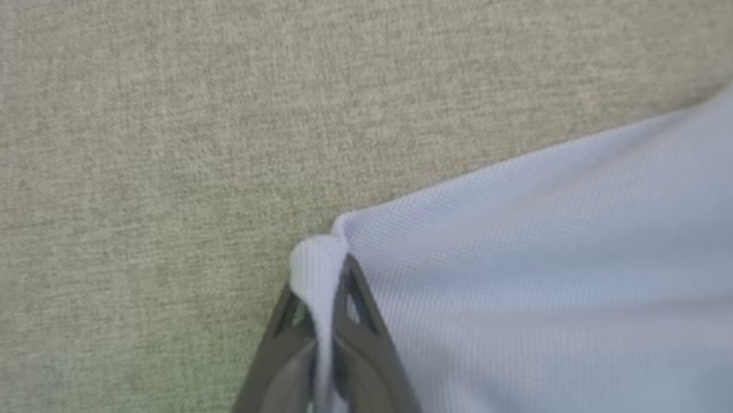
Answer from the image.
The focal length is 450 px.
Q1. How much distance separates the camera from the point at (222,112)? Use cm.
A1. 11 centimeters

Q2. Estimate how far from the lens the point at (518,192) is. Use cm.
A2. 11 centimeters

Q3. how far apart the point at (646,290) and the point at (5,176)
Use cm.
A3. 16 centimeters

Q4. What's the camera's distance to the point at (682,64)? Use cm.
A4. 11 centimeters

Q5. Quick one: depth of the point at (55,196)? Use cm.
A5. 10 centimeters

Q6. Tell me if the point at (646,290) is nearer to the camera than 6.2 centimeters.
A6. no

Q7. Kindly provide the distance between the point at (518,192) and the point at (222,112). Use cm.
A7. 7 centimeters

Q8. How far is the point at (457,314) from where the picture was taken? Use cm.
A8. 10 centimeters

